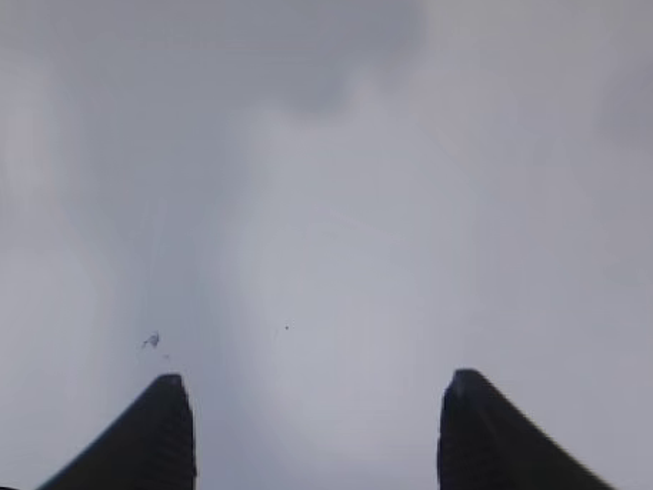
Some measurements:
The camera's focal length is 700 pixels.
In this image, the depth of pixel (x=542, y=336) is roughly 12.0 in.
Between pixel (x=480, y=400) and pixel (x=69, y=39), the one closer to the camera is pixel (x=480, y=400).
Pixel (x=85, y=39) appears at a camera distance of 10.9 in.
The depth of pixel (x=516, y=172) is 11.5 in.
